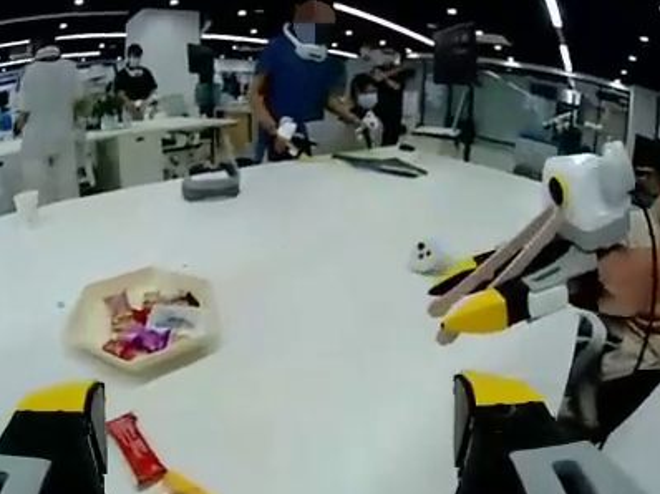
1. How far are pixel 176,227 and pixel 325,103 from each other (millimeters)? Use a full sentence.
Measured point to point, pixel 176,227 and pixel 325,103 are 1172 millimeters apart.
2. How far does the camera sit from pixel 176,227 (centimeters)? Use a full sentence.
In this image, the depth of pixel 176,227 is roughly 72.9 centimeters.
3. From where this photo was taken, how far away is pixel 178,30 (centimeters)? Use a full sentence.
The range from the camera to pixel 178,30 is 457.4 centimeters.
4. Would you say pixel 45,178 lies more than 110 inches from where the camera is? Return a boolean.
false
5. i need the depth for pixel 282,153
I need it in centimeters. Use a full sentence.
From where the picture was taken, pixel 282,153 is about 150.8 centimeters away.
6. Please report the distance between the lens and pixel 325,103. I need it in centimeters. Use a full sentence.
The estimated depth of pixel 325,103 from the camera is 163.6 centimeters.
